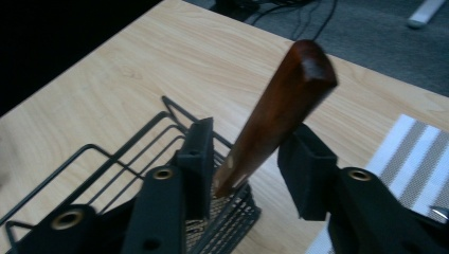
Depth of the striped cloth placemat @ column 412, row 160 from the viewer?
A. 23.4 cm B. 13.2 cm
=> A
